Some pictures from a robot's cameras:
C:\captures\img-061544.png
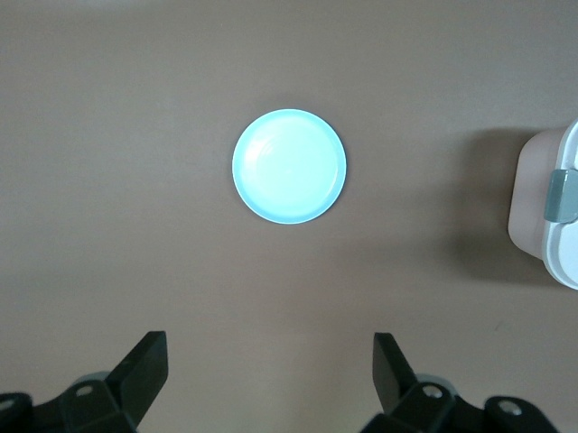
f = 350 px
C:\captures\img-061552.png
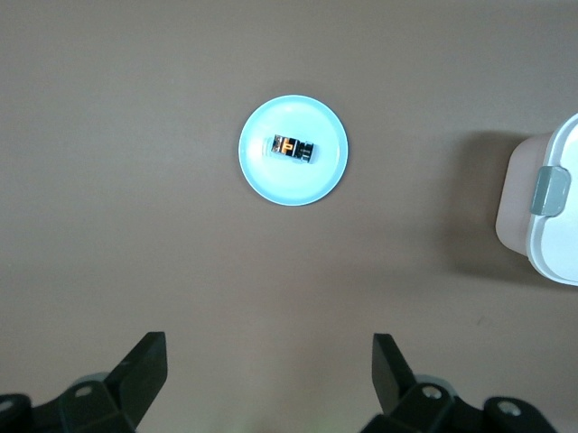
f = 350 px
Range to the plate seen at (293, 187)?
Its depth is about 0.613 m.
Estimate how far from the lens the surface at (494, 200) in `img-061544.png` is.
0.577 m or so.
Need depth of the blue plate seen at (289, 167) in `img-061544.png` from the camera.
Roughly 0.579 m.
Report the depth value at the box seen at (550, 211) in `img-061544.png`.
0.429 m, roughly.
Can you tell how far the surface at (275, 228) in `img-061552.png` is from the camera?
Close to 0.628 m.
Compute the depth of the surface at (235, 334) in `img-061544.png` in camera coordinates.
It's roughly 0.638 m from the lens.
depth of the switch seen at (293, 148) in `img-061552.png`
About 0.575 m from the camera.
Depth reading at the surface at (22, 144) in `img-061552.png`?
The surface at (22, 144) in `img-061552.png` sits about 0.625 m away.
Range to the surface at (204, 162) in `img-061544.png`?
0.593 m.
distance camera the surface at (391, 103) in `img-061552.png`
I'd say 0.595 m.
